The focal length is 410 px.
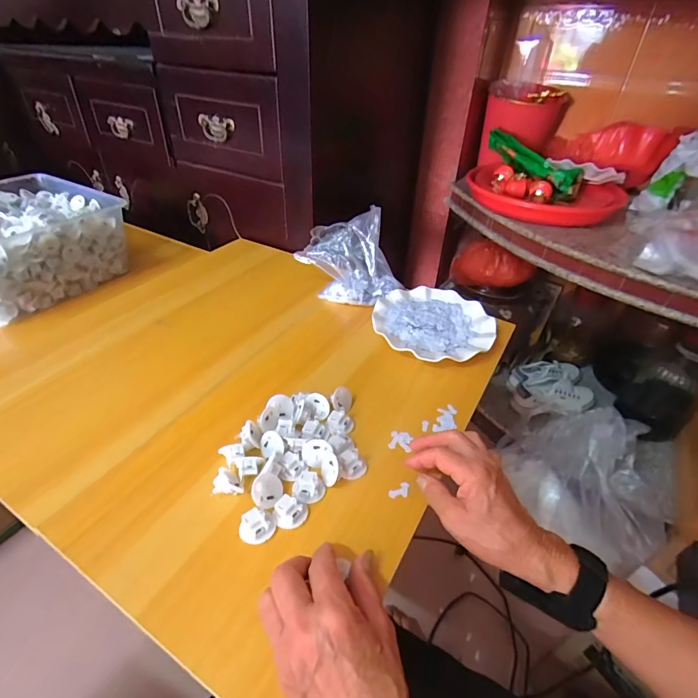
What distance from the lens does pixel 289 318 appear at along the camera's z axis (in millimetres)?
639

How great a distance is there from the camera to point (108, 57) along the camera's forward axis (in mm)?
857

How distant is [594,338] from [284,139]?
1070 millimetres

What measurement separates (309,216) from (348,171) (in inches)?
15.66

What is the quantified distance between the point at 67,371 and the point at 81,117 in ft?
2.73

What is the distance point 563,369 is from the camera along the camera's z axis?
119.0 cm

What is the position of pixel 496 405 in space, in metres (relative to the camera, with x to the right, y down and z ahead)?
(0.427, 0.164, 1.170)

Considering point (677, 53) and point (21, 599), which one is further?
point (677, 53)

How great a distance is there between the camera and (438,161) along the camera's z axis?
43.43 inches

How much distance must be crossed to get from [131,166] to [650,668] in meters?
1.31

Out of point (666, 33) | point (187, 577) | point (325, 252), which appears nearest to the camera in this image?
point (187, 577)

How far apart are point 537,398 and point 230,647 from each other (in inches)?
41.17

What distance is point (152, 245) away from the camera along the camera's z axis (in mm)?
950

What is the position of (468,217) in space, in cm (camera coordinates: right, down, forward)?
(31.4, -34.3, 106.1)

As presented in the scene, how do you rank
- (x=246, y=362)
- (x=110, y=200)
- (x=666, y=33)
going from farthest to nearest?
1. (x=666, y=33)
2. (x=110, y=200)
3. (x=246, y=362)

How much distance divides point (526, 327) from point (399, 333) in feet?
2.97

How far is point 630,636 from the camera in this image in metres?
0.30

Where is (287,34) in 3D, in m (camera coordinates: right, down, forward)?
(-0.094, -0.477, 0.615)

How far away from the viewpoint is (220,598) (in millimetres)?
334

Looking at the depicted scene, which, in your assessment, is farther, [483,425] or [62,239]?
[483,425]

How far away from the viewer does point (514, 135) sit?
3.497 ft

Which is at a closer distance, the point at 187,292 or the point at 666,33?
the point at 187,292

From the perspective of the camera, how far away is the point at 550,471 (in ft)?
3.11
